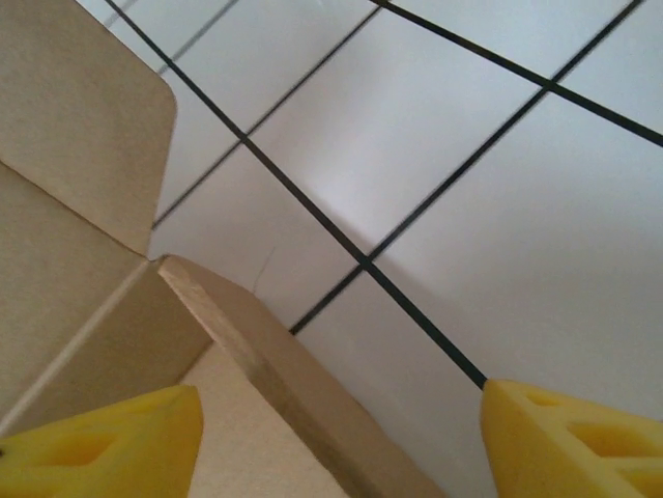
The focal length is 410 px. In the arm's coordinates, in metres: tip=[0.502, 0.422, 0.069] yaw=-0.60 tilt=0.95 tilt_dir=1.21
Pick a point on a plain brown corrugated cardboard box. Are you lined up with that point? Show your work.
Plain brown corrugated cardboard box: pixel (105, 326)
Where the gripper would land, going straight down: (390, 418)
Offset right in the picture ≈ -0.083 m
Offset up in the picture ≈ 0.029 m
Picture right, in the arm's axes = (cos(yaw), sin(yaw)) = (cos(-0.60), sin(-0.60)) = (0.825, -0.565)
Picture up, in the arm's axes = (-sin(yaw), cos(yaw)) = (0.565, 0.825)
Move = offset right · picture right + offset up · picture up = -0.083 · (0.825, -0.565) + 0.029 · (0.565, 0.825) = (-0.052, 0.071) m
Target = tip + move = (0.502, 0.422) + (-0.052, 0.071) = (0.450, 0.493) m
Distance to move = √((-0.052)² + 0.071²) = 0.088 m
Lined up (within 0.02 m)? 0.088 ≥ 0.02, so no
